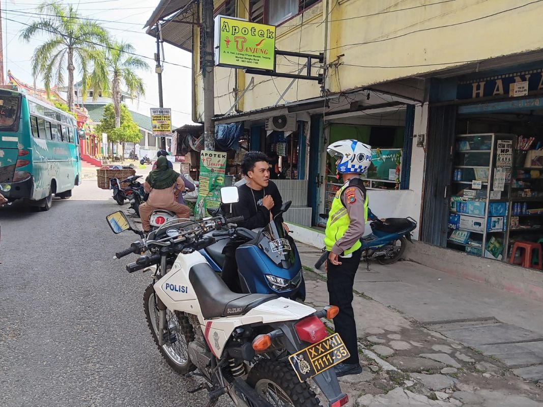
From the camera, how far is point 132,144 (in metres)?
61.8

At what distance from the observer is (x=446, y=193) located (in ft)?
21.4

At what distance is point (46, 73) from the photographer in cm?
2822

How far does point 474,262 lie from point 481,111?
217cm

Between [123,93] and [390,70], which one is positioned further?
[123,93]

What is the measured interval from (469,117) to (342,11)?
10.1ft

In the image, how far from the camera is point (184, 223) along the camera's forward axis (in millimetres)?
3125

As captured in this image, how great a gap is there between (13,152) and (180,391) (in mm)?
9005

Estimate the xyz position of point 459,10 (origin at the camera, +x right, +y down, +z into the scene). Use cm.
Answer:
(236, -242, 511)

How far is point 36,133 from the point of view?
1058 centimetres

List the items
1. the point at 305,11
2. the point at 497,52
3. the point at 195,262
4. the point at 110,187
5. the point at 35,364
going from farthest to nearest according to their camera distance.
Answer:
1. the point at 110,187
2. the point at 305,11
3. the point at 497,52
4. the point at 35,364
5. the point at 195,262

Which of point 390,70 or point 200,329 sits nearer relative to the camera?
point 200,329

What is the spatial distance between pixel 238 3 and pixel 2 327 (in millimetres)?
10801

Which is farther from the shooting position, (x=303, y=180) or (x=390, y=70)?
(x=303, y=180)

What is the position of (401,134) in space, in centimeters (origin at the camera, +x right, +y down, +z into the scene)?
(287, -154, 901)

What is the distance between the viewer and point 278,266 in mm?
2531

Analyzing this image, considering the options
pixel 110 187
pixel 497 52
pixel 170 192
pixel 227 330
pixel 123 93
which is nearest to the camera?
pixel 227 330

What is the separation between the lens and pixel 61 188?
43.4 feet

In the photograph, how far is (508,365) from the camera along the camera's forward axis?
3478 millimetres

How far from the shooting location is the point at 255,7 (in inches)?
448

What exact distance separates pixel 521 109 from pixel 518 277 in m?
2.20

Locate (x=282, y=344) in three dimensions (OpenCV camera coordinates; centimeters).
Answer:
(6, 71, 207)

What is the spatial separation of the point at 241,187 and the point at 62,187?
11.7m
